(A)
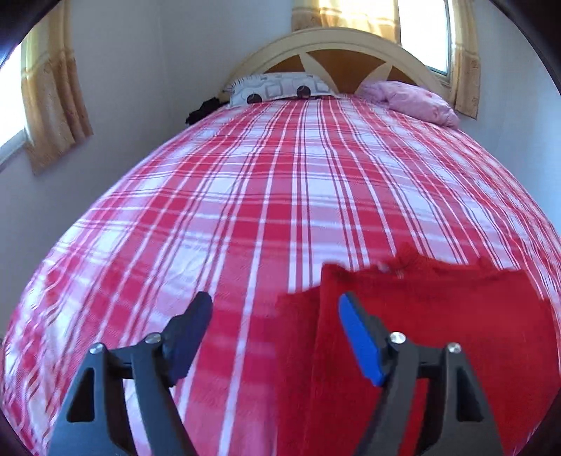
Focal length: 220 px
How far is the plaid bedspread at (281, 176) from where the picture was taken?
~36.5 centimetres
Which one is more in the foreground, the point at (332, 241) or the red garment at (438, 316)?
the red garment at (438, 316)
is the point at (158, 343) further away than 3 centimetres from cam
yes
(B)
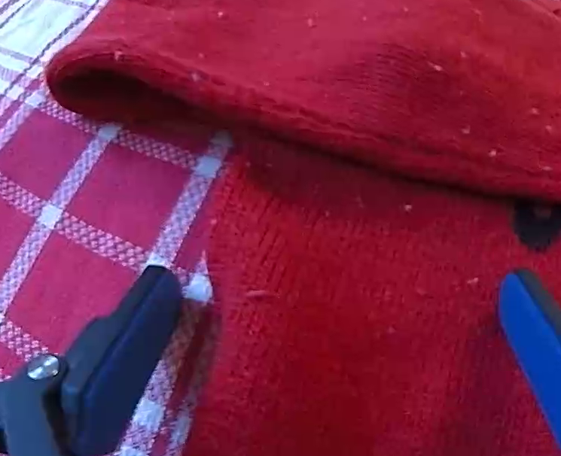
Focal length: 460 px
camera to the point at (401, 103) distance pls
~13.6 centimetres
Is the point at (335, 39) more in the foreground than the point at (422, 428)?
no
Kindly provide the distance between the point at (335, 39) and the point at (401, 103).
~3.7 centimetres
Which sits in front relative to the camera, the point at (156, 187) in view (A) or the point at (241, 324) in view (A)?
the point at (241, 324) in view (A)
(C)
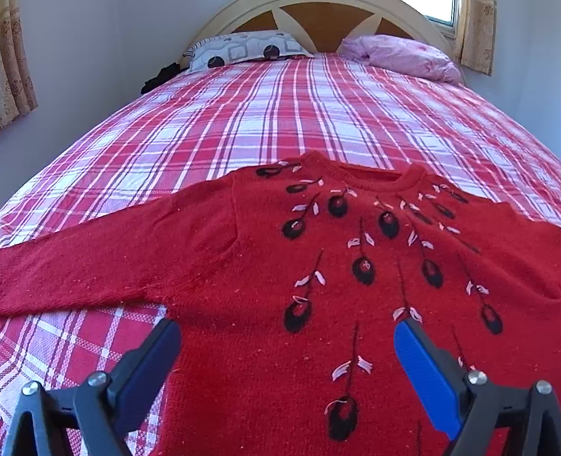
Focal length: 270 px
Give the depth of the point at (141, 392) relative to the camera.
~6.8 centimetres
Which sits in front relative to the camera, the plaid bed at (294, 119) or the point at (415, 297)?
the point at (415, 297)
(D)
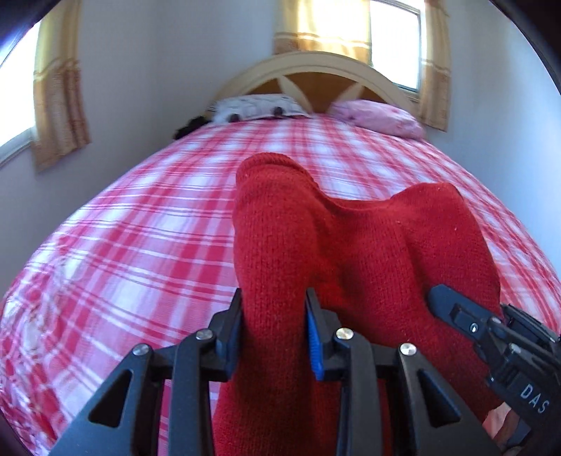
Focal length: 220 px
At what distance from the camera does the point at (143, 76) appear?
~113.2 centimetres
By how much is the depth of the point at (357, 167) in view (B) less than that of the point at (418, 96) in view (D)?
107.4 centimetres
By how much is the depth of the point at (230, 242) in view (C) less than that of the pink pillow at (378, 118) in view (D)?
79.4 centimetres
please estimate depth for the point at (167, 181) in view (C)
~34.9 centimetres
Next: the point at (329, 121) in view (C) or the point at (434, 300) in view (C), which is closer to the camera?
the point at (434, 300) in view (C)
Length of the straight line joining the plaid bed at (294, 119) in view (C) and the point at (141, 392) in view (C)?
~48.9 centimetres
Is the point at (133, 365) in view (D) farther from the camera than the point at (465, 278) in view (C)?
no
